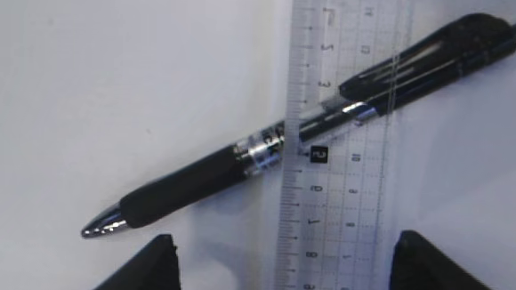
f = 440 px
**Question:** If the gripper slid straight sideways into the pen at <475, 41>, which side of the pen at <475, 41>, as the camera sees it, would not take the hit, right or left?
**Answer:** right

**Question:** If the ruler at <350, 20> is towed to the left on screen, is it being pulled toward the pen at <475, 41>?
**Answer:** no

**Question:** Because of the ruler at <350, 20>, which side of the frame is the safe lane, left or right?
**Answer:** left

